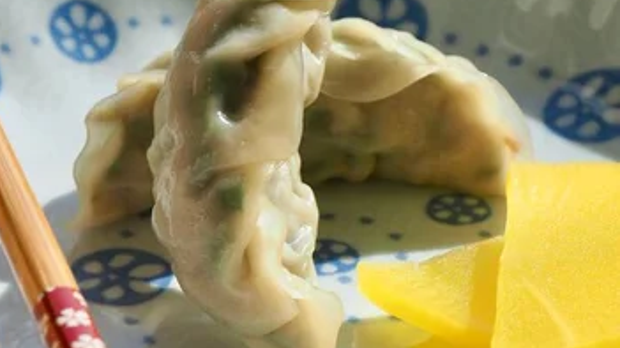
Query: How much extra depth does the pan-fried dumpling at <251, 140> have over the chopstick at <62, 322>? Round it.
Result: 6cm.
Query: what is distance of the yellow pickled radish slice at <440, 292> to the camera
Round it.
Result: 41cm.
Query: Depth order question: does the steamed dumpling at <343, 124> come after the spot at pixel <198, 253> going away from the camera? True or false?
Result: True.
Query: How far is the steamed dumpling at <343, 124> away from the chopstick at <62, 322>? Round it.
Result: 15cm.
